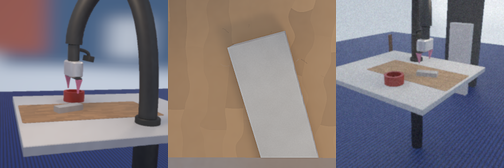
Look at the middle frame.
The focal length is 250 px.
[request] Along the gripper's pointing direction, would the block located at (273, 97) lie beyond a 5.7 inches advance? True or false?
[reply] False.
